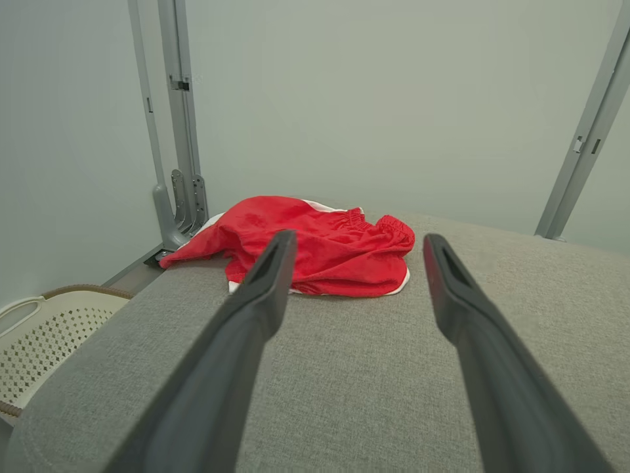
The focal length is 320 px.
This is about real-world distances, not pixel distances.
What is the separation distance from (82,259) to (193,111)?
1.292 ft

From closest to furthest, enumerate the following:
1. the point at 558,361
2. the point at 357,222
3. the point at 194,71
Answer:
1. the point at 558,361
2. the point at 357,222
3. the point at 194,71

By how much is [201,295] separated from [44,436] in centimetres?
15.2

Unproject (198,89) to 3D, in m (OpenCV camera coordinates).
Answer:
(-0.261, -0.331, 0.732)

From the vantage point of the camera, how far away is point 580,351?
10.79 inches

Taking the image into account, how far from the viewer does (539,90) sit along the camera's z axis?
61.6 cm

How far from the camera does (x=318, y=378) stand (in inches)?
10.20

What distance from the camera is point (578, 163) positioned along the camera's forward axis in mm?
663

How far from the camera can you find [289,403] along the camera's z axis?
244mm

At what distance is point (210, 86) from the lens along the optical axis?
72.4 centimetres

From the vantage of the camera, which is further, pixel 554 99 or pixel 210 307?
pixel 554 99

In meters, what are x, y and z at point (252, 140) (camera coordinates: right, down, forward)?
(-0.149, -0.231, 0.777)

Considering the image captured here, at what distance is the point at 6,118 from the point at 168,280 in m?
0.396

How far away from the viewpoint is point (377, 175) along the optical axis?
772mm

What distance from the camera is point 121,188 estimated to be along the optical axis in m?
0.718

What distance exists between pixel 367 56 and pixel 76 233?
2.199 ft

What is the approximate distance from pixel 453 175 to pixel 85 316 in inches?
32.79

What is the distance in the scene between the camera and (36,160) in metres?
0.545

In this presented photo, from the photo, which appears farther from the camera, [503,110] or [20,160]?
[503,110]

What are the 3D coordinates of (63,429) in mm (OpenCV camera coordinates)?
(-168, 129, 224)

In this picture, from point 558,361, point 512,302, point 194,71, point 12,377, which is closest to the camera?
point 558,361

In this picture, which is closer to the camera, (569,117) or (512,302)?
(512,302)

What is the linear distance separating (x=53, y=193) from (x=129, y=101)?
242 millimetres
